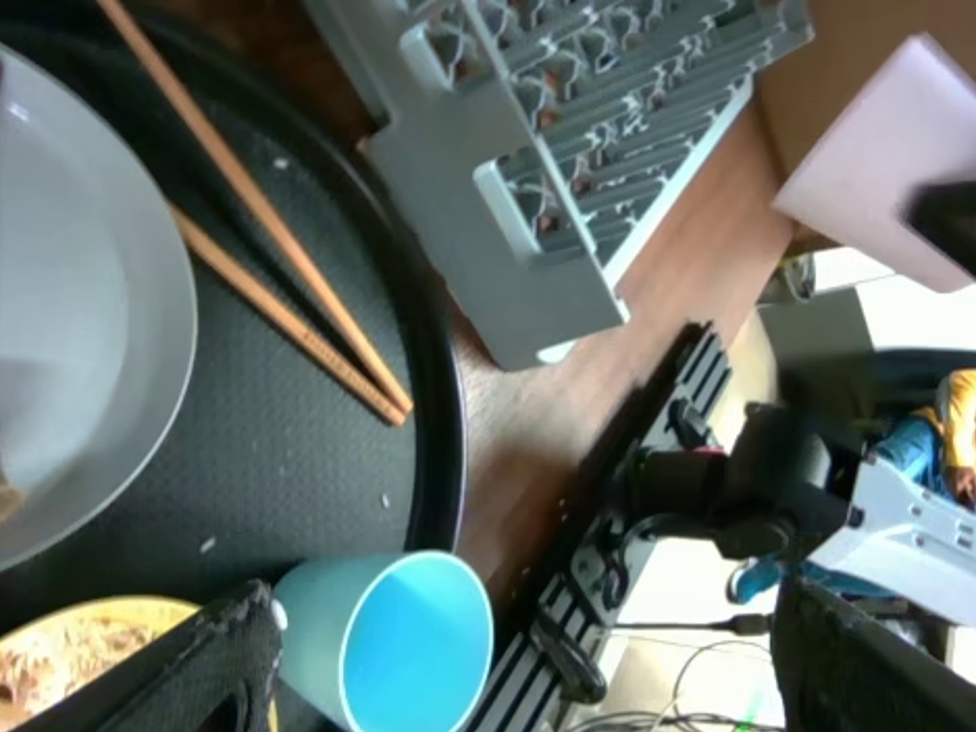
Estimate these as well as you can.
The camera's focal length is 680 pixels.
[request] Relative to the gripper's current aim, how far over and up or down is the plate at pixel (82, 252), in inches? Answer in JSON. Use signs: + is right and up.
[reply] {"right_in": -6.9, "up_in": 0.0}
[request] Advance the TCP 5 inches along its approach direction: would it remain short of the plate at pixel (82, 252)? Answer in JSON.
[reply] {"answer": true}
